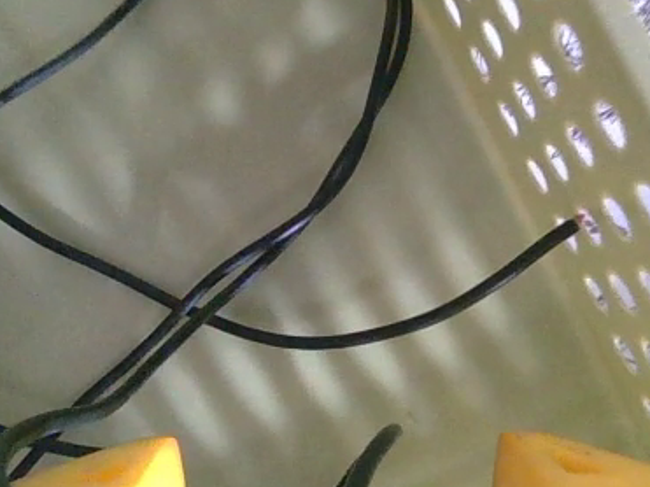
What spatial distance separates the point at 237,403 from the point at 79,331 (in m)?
0.047

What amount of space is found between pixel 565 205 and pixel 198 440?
0.109 metres

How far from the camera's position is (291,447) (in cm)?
17.9

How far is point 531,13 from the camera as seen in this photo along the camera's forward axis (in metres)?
0.121

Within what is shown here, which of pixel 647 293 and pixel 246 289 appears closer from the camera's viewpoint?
pixel 647 293

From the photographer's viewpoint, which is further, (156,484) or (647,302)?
(647,302)

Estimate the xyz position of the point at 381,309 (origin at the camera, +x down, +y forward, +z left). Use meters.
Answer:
(0.017, 0.179, -0.015)

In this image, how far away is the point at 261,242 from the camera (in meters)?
0.180

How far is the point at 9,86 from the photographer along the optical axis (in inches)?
7.46

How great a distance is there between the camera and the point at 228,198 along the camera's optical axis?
0.184 meters

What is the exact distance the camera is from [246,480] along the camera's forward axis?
180 mm

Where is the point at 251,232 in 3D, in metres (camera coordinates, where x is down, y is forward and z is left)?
(-0.003, 0.183, 0.020)

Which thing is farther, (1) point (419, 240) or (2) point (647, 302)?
(1) point (419, 240)

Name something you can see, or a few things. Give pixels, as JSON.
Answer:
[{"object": "lone black cable", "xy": [183, 305]}]

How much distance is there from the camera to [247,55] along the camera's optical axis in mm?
186

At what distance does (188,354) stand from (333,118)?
74 millimetres

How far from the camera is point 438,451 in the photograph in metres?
0.176

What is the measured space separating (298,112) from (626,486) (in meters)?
0.132
